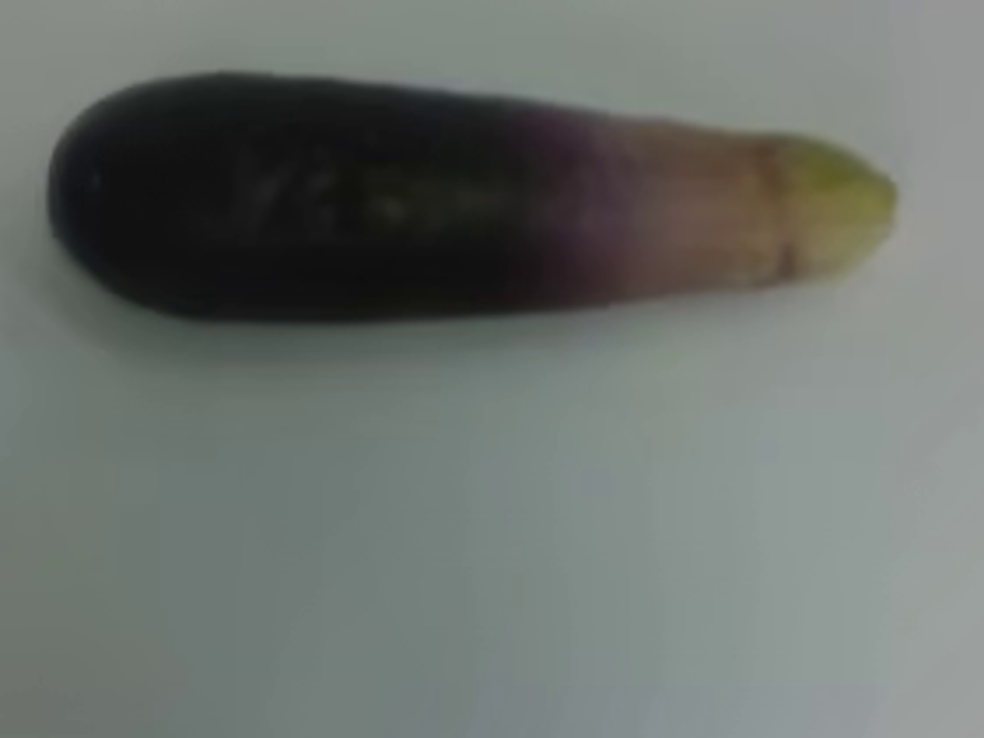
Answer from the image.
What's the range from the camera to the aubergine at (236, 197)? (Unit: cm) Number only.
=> 38.4
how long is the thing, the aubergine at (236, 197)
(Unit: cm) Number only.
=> 15.7
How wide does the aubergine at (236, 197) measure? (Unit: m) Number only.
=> 0.040
